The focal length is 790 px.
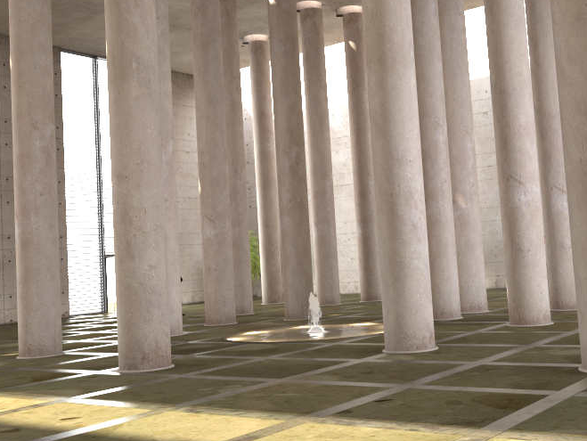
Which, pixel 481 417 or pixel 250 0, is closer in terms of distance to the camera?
pixel 481 417

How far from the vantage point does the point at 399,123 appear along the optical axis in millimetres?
12317

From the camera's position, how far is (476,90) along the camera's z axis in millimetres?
30376

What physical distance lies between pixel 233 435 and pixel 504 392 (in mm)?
2923

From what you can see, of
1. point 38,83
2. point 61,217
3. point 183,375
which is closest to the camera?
point 183,375

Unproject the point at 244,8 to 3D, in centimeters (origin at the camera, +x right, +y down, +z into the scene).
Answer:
(-171, -744, 2767)

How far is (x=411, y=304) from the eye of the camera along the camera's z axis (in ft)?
39.9

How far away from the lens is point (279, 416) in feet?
25.6

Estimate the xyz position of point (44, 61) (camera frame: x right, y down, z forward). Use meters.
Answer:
(-4.95, -3.18, 16.00)

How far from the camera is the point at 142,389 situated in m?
10.3

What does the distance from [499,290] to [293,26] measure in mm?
13272

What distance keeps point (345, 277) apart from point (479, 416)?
27282mm

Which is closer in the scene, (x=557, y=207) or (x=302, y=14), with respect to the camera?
(x=557, y=207)

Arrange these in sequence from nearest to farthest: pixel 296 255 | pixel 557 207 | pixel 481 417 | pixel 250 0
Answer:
pixel 481 417 < pixel 557 207 < pixel 296 255 < pixel 250 0

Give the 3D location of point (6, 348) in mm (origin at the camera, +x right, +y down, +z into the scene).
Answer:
(-6362, 2844, 18162)

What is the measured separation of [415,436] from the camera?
21.2 ft

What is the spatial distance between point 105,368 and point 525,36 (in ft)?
32.7

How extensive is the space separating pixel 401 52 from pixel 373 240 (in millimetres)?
15546

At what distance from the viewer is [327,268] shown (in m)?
26.7

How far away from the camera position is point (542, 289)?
1497 centimetres

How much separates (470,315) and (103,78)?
20.8 metres

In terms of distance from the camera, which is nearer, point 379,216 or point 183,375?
point 183,375

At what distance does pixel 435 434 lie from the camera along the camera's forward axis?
651 cm
